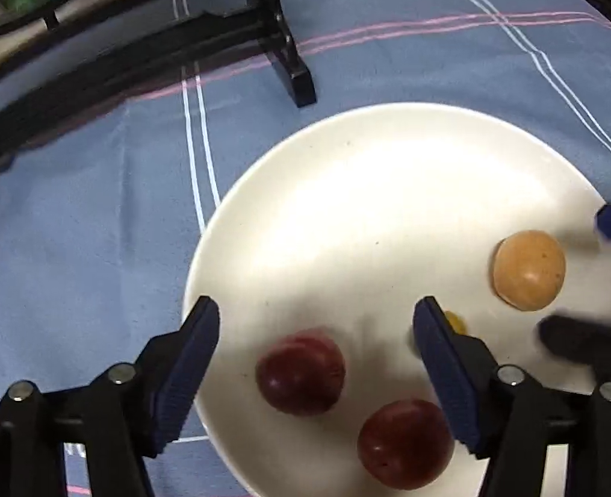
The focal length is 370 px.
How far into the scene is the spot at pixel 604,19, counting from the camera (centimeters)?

29.1 centimeters

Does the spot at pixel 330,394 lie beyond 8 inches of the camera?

Nope

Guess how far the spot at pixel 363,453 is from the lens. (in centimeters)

13.8 centimeters

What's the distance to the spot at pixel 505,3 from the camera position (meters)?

0.290 meters

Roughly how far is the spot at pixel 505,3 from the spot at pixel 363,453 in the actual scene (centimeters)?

42.4 centimeters

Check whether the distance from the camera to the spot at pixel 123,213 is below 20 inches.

Yep

